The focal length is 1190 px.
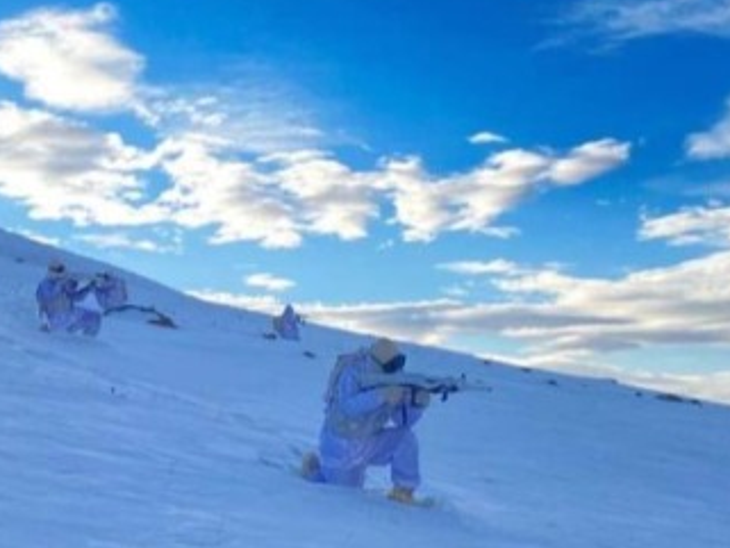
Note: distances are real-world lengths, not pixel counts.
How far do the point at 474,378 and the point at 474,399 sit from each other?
5384mm

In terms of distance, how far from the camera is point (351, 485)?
10.5m

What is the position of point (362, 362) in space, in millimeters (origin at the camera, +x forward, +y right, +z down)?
(10528, -25, 784)

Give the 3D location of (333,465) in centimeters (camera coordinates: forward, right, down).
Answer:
(1054, -29, 169)

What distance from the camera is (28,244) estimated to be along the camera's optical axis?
53.1 m

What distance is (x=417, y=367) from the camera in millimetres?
32472

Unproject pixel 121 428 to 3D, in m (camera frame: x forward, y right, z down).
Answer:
(11.19, -2.33, 1.48)

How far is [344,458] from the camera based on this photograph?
10.5 metres

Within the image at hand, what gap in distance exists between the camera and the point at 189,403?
14.8 m

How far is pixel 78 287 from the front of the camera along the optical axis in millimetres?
21222

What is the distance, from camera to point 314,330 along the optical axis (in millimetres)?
36782

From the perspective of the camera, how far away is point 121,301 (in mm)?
27268

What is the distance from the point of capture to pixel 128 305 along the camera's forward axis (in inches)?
1126
